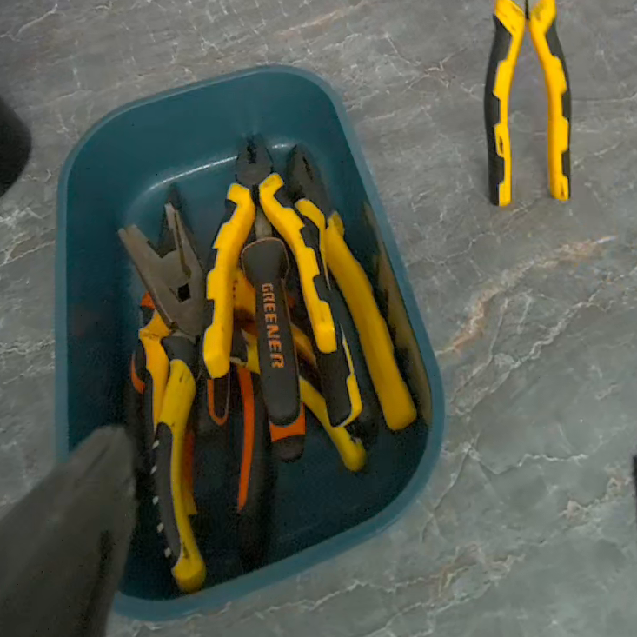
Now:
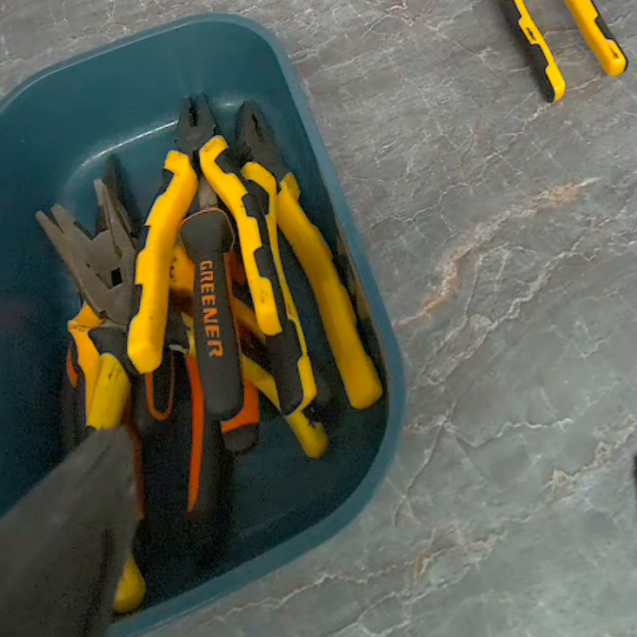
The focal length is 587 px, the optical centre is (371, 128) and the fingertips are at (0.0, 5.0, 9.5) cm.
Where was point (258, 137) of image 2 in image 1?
[308, 177]
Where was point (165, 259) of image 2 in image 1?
[230, 279]
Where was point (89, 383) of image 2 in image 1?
[157, 385]
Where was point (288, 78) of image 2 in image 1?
[344, 126]
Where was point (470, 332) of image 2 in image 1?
[494, 369]
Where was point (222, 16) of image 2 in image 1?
[282, 67]
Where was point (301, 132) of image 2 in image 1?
[351, 175]
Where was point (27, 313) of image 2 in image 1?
[97, 320]
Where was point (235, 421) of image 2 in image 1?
[285, 431]
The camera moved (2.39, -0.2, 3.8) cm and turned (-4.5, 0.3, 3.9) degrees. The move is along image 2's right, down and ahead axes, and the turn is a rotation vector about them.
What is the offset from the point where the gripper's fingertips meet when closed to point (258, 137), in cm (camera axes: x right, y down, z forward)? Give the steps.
In image 1: (308, 177)
Lens distortion: small
Without the rotation = (308, 177) rotated by (4.5, -0.3, -3.9) degrees = (307, 135)
Parallax in x = 307 - 258 = 49 px
Pixels from centre = 307 - 371 = -64 px
Depth = (focal length * move right - pixels from centre * move ahead) / parallax = (587 * 2.39 - (-64) * 3.8) / 49 = (1402.93 - (-243.2)) / 49 = 1646.13 / 49 = 33.6 cm
Right of the camera = (x - centre x) * depth / focal length = (258 - 371) * 33.6 / 587 = -6.5 cm
Down from the camera = (y - centre y) * depth / focal length = (137 - 128) * 33.6 / 587 = 0.5 cm
Offset = (right, down, depth) - fingertips = (-6.5, 0.5, 33.6) - (0.0, 5.0, 9.5) = (-6.5, -4.5, 24.1) cm
Between the fingers? no
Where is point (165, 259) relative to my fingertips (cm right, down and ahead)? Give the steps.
In image 1: (230, 279)
Lens distortion: small
Without the rotation = (230, 279) rotated by (4.5, -0.3, -3.9) degrees = (238, 240)
Parallax in x = 238 - 165 = 73 px
Pixels from centre = 238 - 371 = -133 px
Depth = (focal length * move right - pixels from centre * move ahead) / parallax = (587 * 2.39 - (-133) * 3.8) / 73 = (1402.93 - (-505.4)) / 73 = 1908.33 / 73 = 26.1 cm
Right of the camera: about -9.1 cm
Down from the camera: about 5.5 cm
Offset = (right, down, depth) - fingertips = (-9.1, 5.5, 26.1) - (0.0, 5.0, 9.5) = (-9.1, 0.5, 16.6) cm
Between the fingers? no
